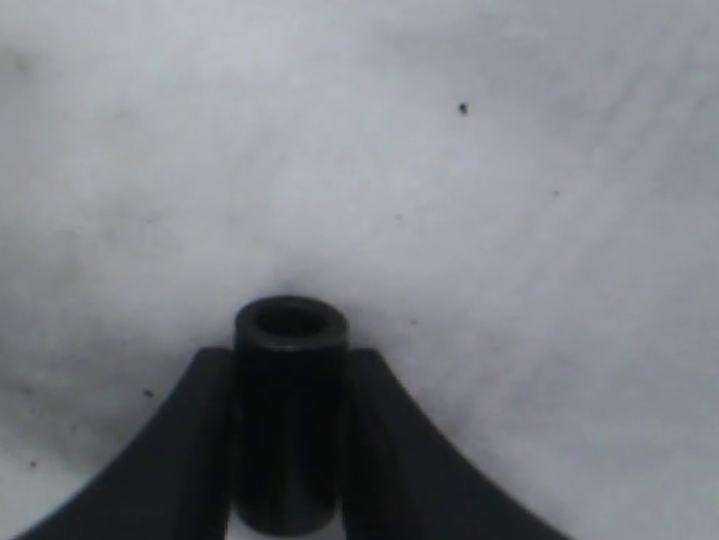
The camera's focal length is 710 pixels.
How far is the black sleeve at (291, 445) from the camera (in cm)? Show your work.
Actual span ≈ 3.6 cm
Edges: (291, 296), (291, 536)
Span in pixels = 536 - 296 = 240 px
Depth = focal length · actual span / span in pixels = 710 · 3.6 / 240 = 10.7 cm
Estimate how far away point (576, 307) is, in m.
0.12
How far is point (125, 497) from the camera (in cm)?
7.5
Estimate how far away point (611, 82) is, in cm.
10.6
